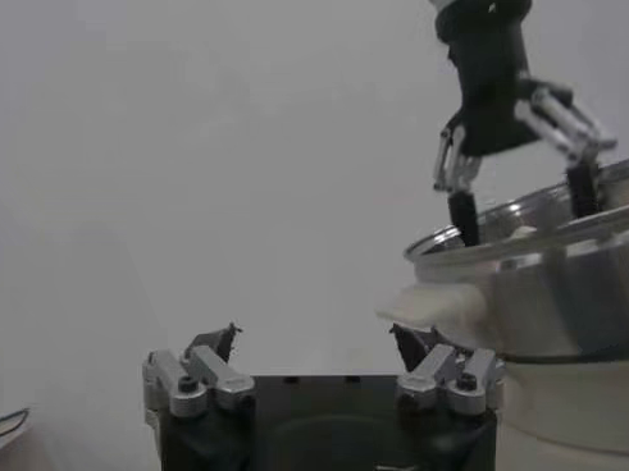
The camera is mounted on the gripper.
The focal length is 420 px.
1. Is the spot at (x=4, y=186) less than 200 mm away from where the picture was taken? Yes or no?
no
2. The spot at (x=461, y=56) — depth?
12.1 in, roughly.
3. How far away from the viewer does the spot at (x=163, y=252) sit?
I'd say 25.6 in.
